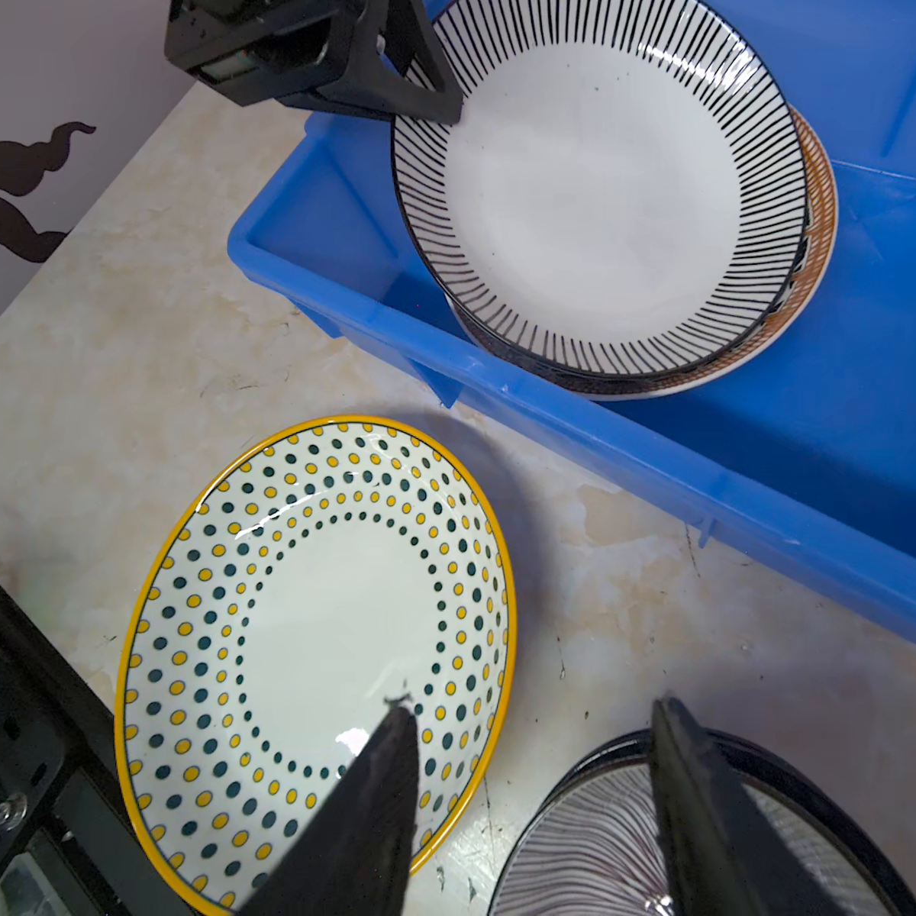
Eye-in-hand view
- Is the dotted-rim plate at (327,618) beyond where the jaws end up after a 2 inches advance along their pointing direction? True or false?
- true
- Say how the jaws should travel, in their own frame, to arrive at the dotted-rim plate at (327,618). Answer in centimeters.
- It's 10.6 centimeters left, 11.8 centimeters down and 14.3 centimeters forward in the gripper's frame.
